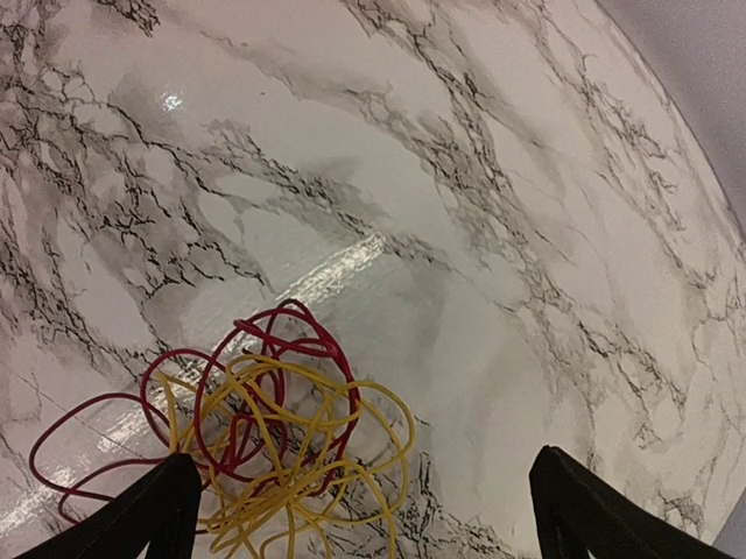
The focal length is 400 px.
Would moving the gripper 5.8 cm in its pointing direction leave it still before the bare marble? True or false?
True
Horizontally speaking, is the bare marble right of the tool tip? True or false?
True
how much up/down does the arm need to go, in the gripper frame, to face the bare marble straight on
Up by 4.8 cm
